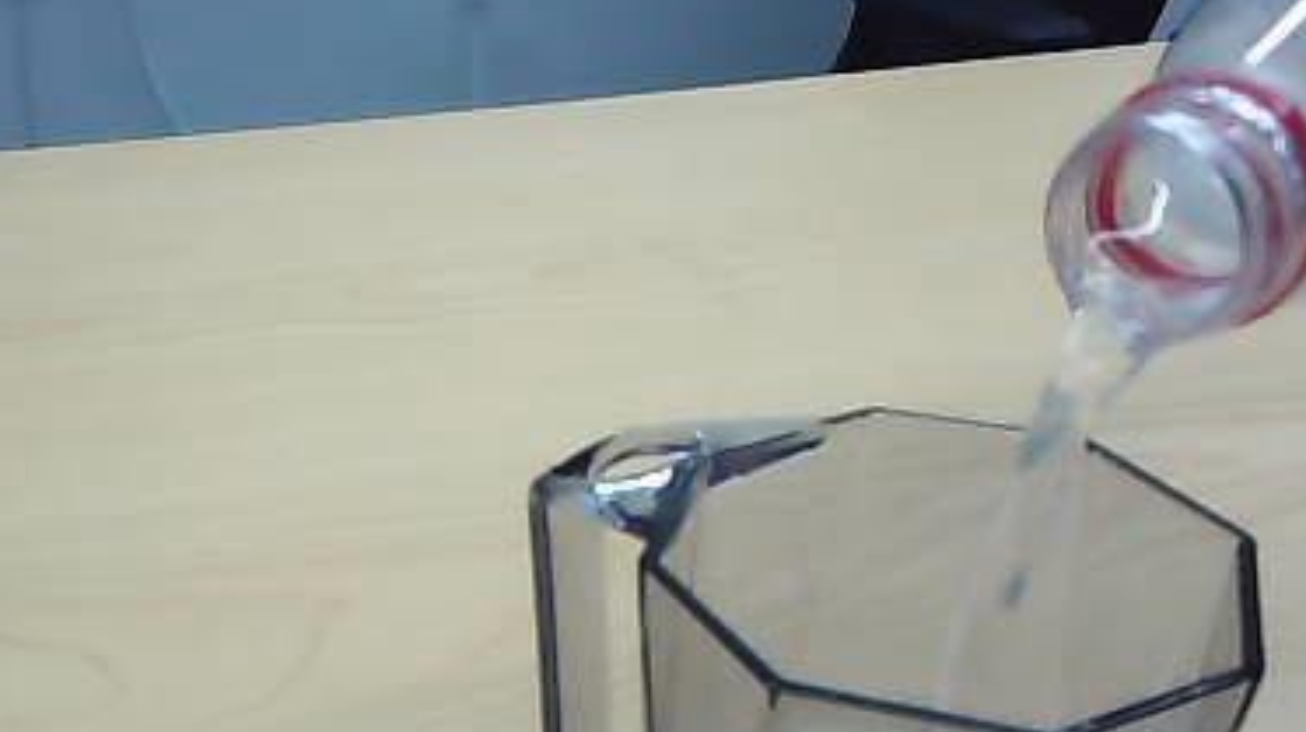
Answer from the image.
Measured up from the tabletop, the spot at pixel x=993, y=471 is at 9.8 centimeters.
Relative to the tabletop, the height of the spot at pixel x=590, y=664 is 5.7 centimeters.
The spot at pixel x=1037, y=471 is 10.0 centimeters above the tabletop.
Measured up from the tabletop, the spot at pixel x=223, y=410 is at 0.0 centimeters.
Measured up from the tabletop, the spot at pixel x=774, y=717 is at 9.8 centimeters.
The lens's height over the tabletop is 21.7 centimeters.
